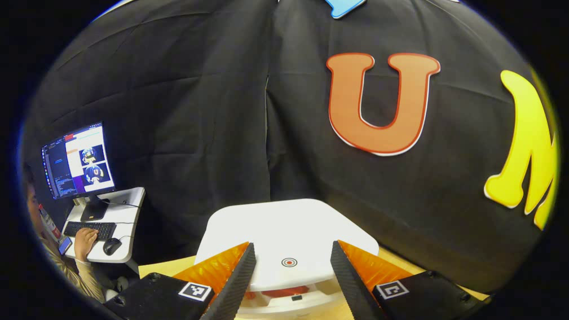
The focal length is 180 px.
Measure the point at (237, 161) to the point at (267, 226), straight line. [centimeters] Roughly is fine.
It comes to 52 cm.
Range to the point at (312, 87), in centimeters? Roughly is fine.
About 50 cm.
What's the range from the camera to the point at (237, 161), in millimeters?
Around 703 mm.
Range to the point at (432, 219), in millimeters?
Close to 281 mm.
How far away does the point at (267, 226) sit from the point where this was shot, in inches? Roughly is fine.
I'd say 9 in.
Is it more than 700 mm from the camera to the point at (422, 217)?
No
